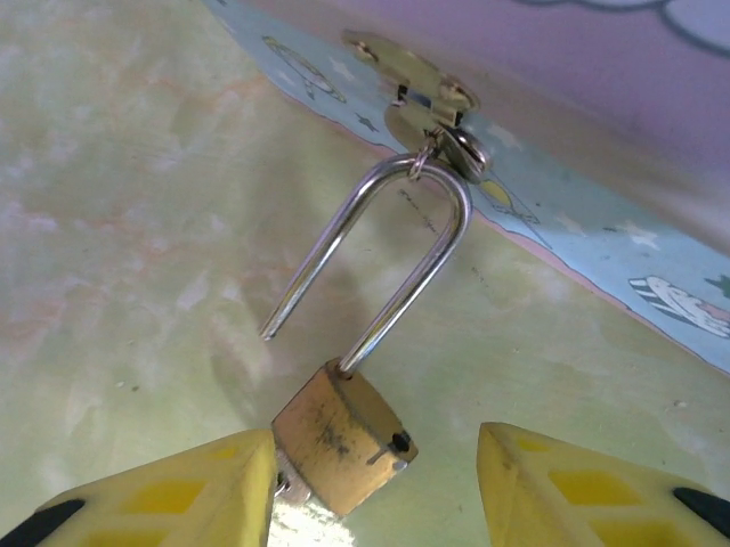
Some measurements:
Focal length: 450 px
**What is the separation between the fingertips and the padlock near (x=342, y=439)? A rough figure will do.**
1 centimetre, roughly.

